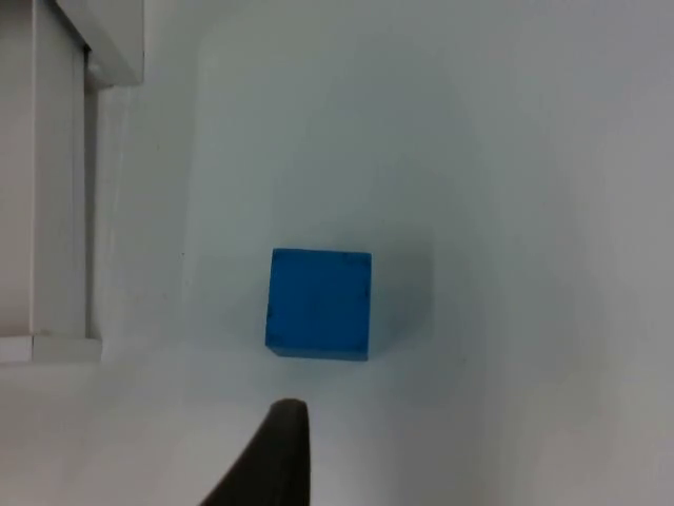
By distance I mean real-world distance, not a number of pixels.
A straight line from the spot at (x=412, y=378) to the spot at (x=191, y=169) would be 7 inches long.
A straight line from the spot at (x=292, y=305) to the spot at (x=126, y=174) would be 6 inches long.
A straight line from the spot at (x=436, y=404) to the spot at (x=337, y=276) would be 4 inches long.
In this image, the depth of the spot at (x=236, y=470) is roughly 4 inches.
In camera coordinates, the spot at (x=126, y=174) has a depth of 15 inches.
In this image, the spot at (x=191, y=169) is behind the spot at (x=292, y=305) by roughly 3 inches.
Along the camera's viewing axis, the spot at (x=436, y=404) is 14 inches out.
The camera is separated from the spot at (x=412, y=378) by 14 inches.
